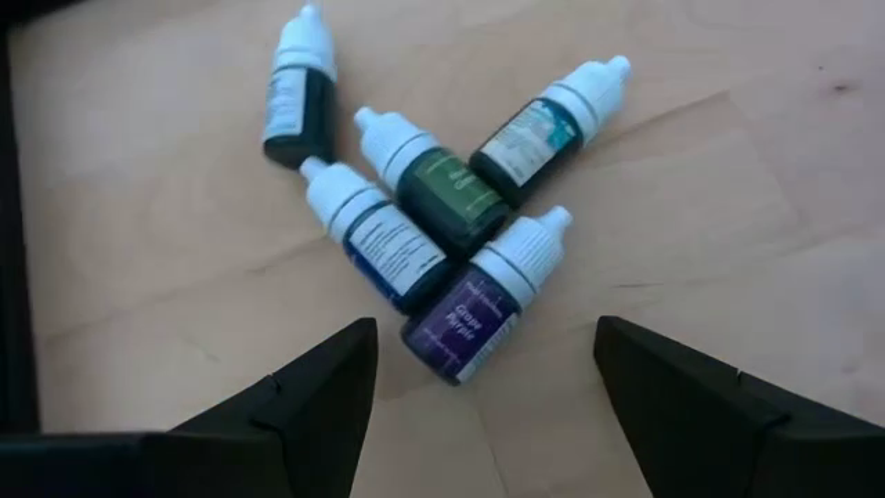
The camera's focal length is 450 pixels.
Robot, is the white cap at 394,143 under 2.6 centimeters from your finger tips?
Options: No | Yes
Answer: No
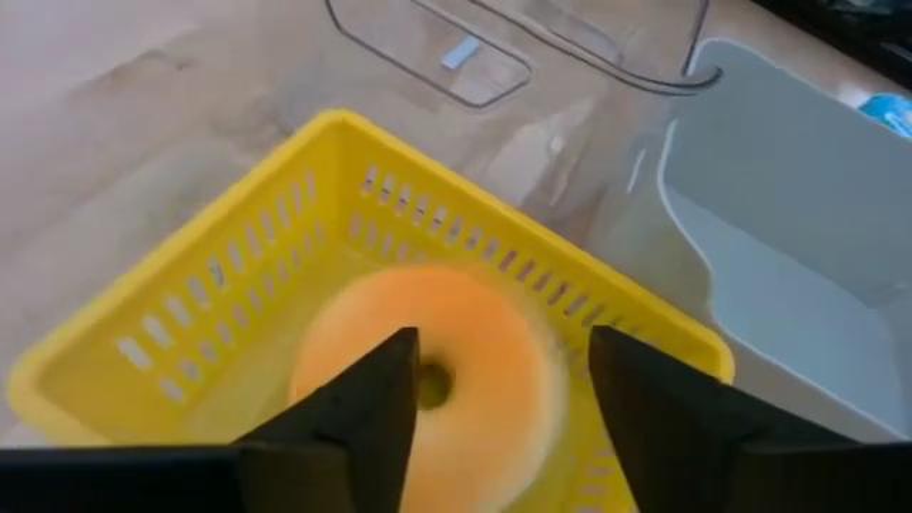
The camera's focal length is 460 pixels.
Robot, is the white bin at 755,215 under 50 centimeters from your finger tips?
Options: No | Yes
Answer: Yes
